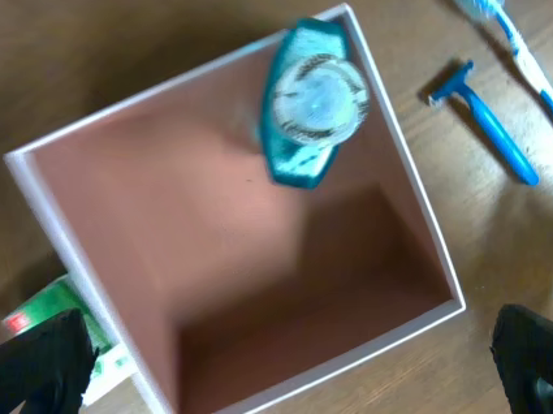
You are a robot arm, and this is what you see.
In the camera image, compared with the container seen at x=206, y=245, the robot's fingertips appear lower.
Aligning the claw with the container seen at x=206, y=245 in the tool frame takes 71mm left and 115mm down.
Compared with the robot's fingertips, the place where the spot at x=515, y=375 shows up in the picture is lower.
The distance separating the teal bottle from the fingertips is 76mm.
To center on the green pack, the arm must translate left.
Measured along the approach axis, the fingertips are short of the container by 198mm.
